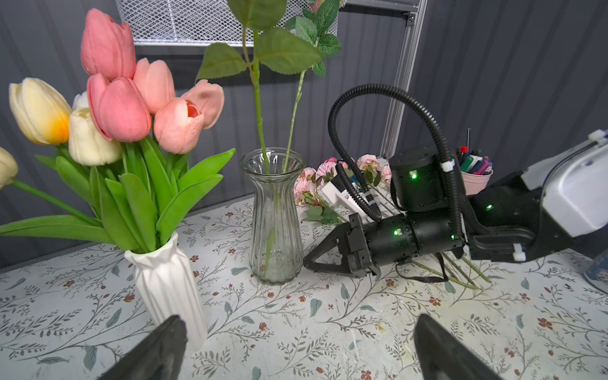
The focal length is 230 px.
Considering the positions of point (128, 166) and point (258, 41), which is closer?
point (258, 41)

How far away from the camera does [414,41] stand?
75.8cm

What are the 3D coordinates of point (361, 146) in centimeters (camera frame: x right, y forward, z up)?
(21.0, 87.1, 15.1)

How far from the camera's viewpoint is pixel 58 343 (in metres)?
0.33

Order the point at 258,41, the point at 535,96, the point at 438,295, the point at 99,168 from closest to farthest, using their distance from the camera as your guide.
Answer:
the point at 258,41 → the point at 99,168 → the point at 438,295 → the point at 535,96

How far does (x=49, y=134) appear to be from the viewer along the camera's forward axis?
0.17 m

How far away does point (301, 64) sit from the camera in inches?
6.38

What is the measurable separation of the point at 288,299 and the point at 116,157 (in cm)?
31.9

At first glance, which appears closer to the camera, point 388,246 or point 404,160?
point 404,160

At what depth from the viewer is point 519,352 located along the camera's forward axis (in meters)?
0.34

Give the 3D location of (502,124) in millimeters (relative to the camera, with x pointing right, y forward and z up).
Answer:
(522, 632, 160)

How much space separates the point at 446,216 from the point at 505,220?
50mm

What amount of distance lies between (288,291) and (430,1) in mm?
854

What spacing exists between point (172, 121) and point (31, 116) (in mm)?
94

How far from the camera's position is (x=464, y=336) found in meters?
0.36

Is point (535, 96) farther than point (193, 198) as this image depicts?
Yes

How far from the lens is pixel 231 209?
604mm

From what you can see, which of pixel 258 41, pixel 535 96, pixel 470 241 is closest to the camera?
pixel 258 41

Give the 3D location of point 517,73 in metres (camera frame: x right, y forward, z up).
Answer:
(0.519, 0.585, 0.265)

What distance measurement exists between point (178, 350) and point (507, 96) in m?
0.82

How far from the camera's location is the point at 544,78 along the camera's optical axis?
550 millimetres

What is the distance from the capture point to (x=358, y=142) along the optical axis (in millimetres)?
852

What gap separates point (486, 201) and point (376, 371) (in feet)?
0.81
